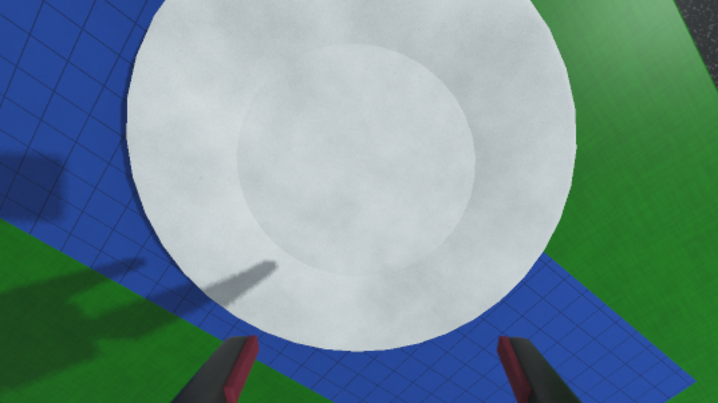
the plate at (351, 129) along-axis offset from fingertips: 126mm
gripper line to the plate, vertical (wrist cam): up: 40mm
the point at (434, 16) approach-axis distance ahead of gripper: 122mm
